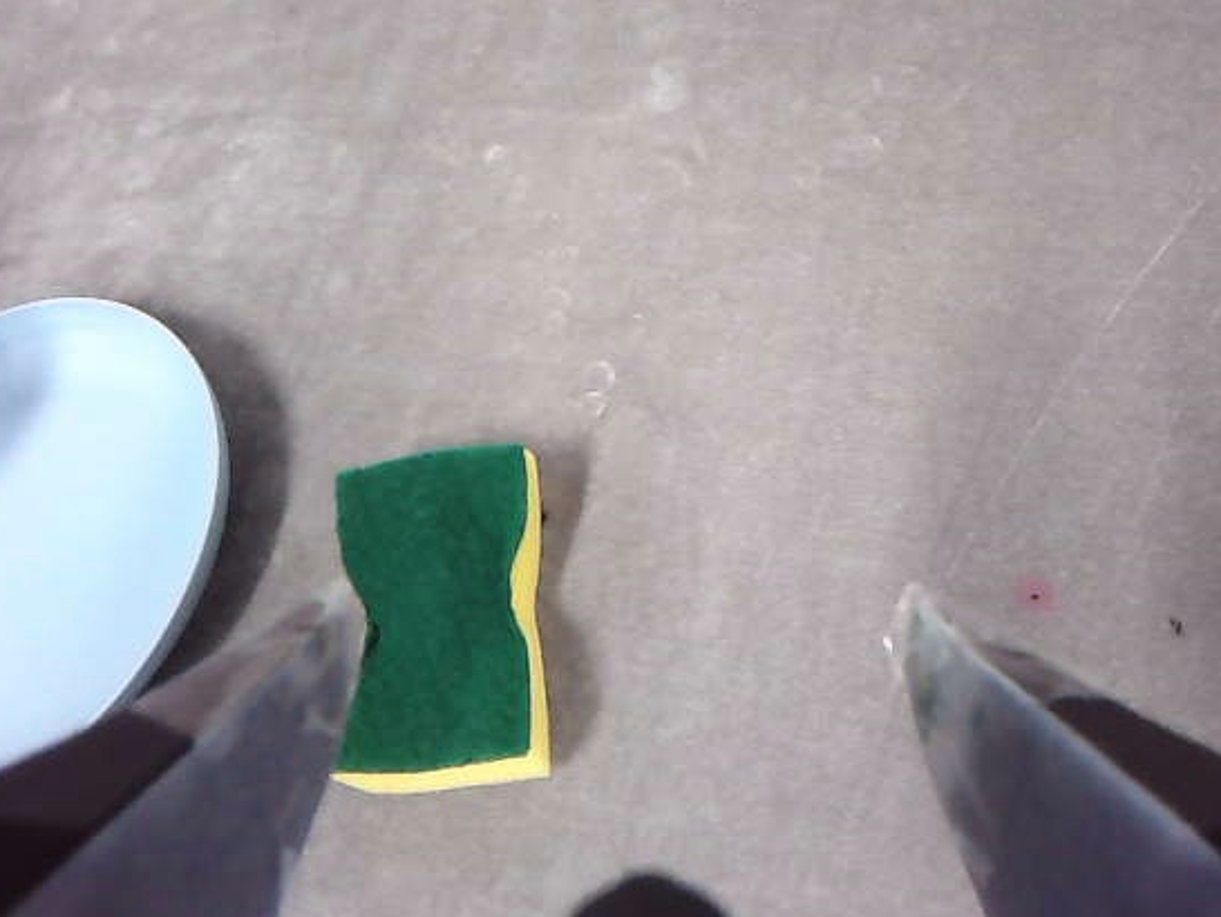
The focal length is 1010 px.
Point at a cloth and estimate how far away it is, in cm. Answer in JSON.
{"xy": [446, 616], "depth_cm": 30.3}
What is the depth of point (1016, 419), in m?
0.321
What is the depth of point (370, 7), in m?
0.485
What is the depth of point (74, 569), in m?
0.383
